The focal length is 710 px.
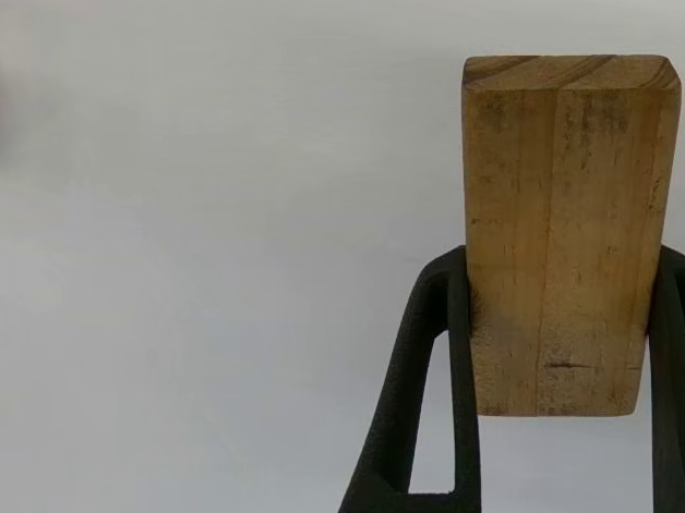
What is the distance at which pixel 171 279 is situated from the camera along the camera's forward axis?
11.53 inches

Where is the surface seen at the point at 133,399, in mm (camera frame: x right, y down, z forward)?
(-85, 61, 315)

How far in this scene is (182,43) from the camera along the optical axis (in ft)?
0.86

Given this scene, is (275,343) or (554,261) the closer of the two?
(554,261)

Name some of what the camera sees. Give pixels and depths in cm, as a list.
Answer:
- rectangular block (565, 231): 11.3 cm

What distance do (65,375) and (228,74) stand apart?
0.482ft

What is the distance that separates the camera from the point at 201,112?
268 mm

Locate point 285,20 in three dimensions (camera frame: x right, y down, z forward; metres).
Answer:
(-0.017, -0.080, 0.251)

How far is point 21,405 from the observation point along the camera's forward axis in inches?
12.93

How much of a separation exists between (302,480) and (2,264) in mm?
147

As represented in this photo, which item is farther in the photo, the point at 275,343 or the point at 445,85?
the point at 275,343

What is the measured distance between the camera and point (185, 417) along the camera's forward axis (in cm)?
31.2

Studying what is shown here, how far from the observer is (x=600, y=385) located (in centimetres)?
12.8

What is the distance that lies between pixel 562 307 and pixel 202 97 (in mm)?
181

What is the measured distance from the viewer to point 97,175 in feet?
0.94

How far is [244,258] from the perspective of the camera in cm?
28.3

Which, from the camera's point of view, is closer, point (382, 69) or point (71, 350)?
point (382, 69)

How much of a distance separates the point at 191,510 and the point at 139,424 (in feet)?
0.15
